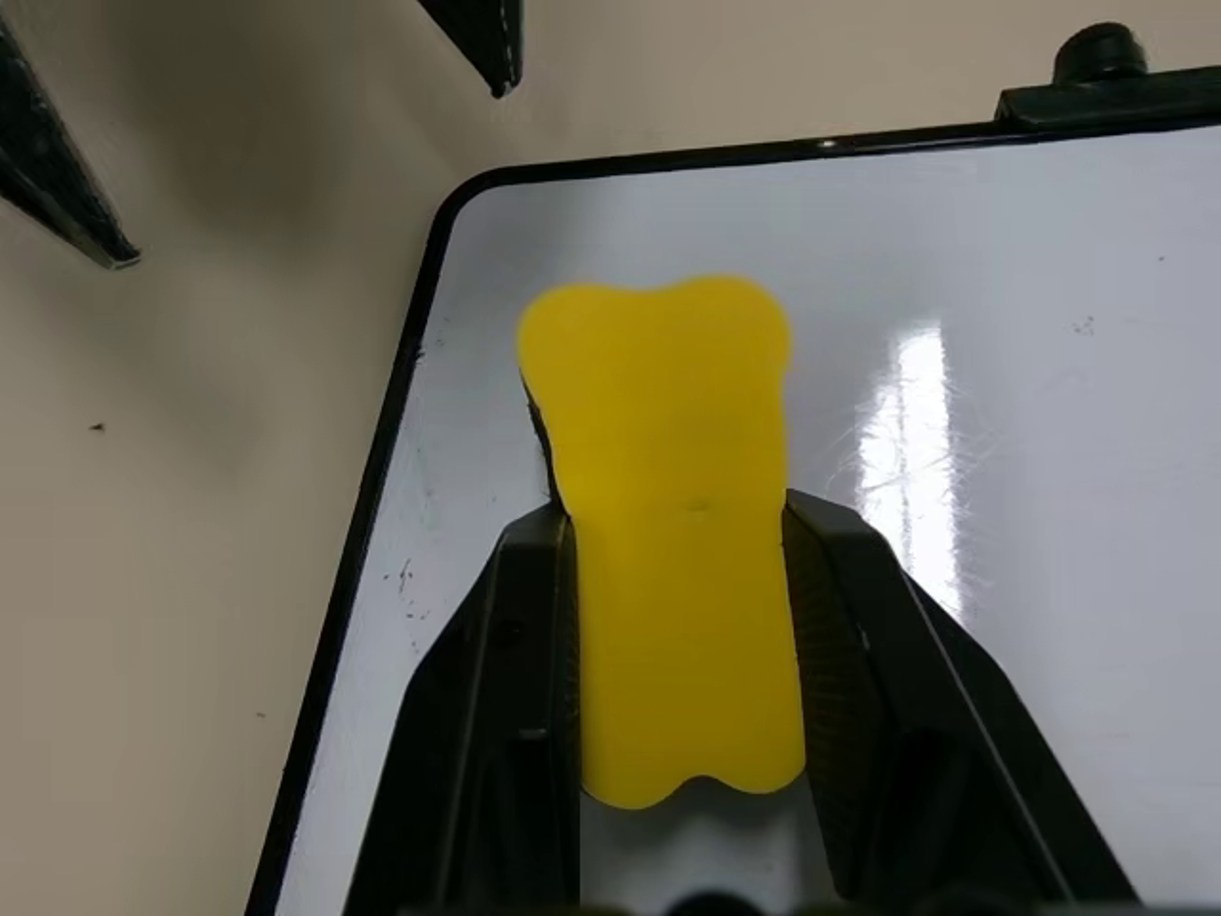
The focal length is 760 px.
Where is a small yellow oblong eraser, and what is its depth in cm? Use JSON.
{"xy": [655, 386], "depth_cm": 9.8}
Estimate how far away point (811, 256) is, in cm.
12.6
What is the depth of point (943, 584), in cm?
10.5
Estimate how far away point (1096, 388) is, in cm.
11.0
